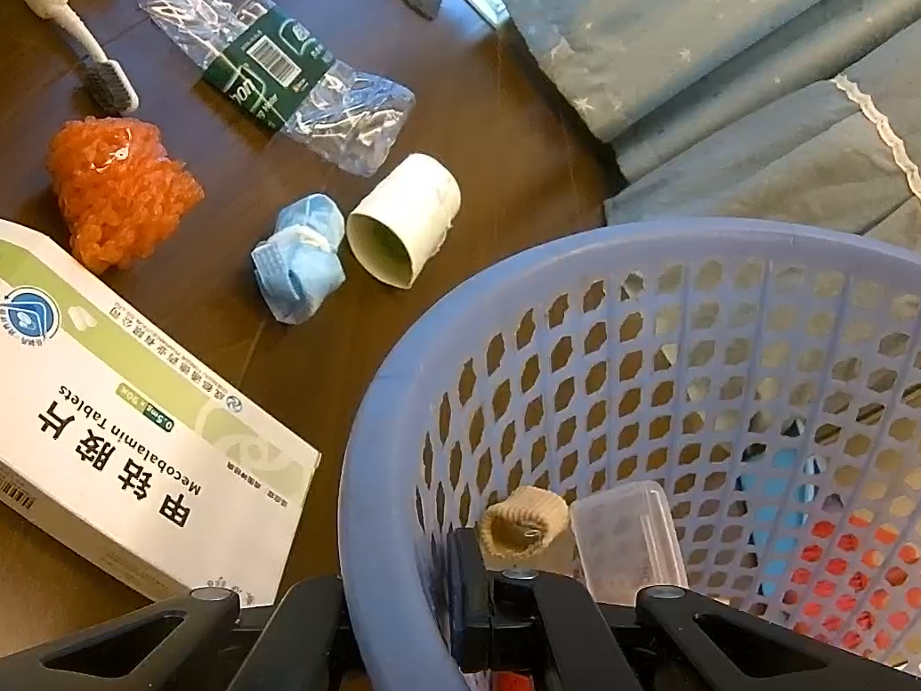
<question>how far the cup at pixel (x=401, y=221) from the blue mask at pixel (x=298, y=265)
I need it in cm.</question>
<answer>Roughly 9.3 cm</answer>
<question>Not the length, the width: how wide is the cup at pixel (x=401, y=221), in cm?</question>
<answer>Roughly 5.6 cm</answer>
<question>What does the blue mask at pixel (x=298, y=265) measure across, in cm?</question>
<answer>Roughly 4.3 cm</answer>
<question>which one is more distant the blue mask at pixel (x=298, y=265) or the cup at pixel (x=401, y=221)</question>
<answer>The cup</answer>
